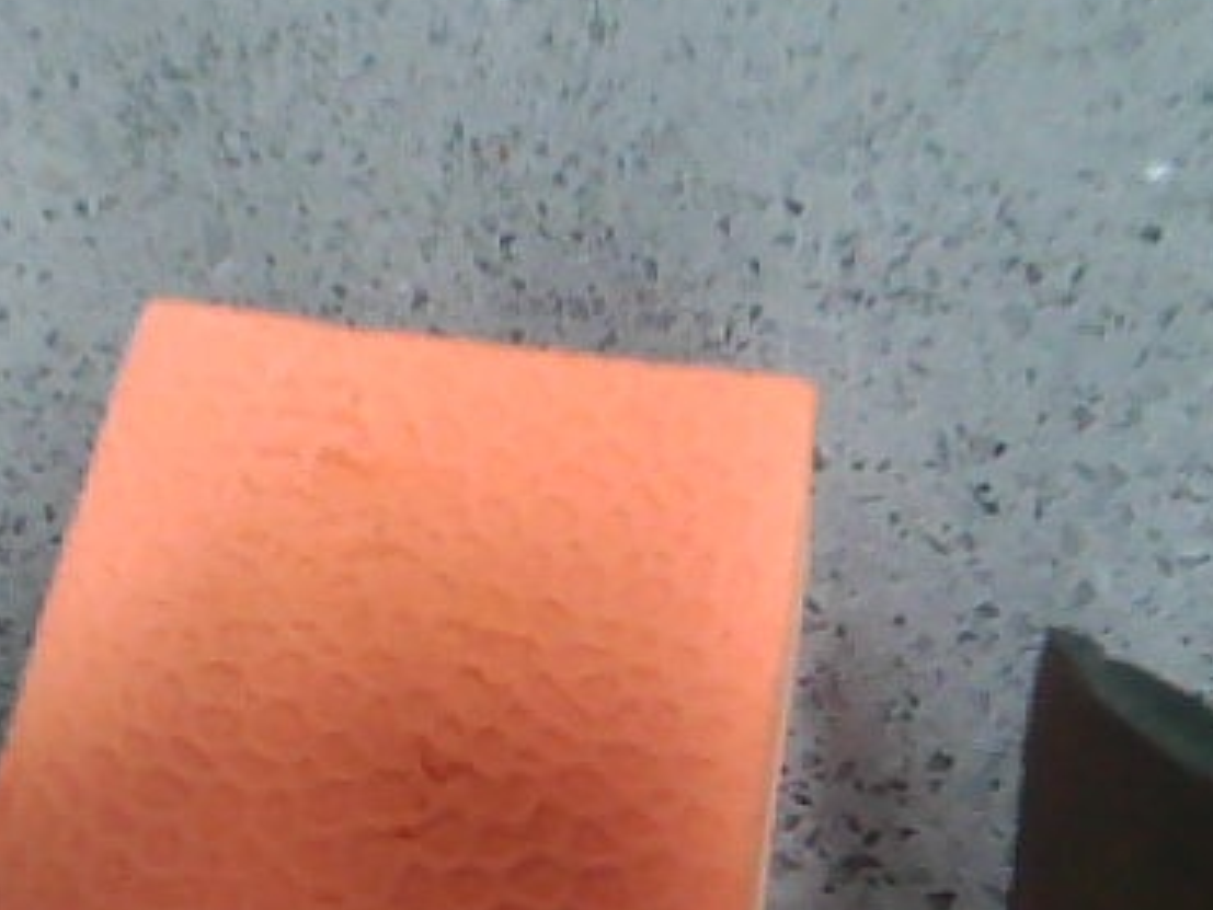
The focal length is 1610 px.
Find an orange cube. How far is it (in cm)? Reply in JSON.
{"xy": [386, 793], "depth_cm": 12.4}
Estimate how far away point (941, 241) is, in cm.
20.1
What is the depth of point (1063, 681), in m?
0.101
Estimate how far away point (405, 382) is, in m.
0.137
